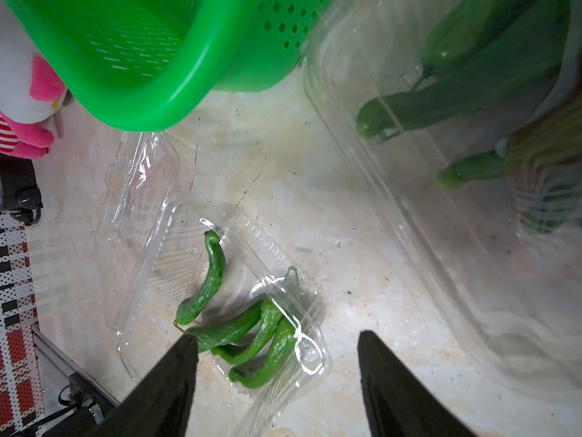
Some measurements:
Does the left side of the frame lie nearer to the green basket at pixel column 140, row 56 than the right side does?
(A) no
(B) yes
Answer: B
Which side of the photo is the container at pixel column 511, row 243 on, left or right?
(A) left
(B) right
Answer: B
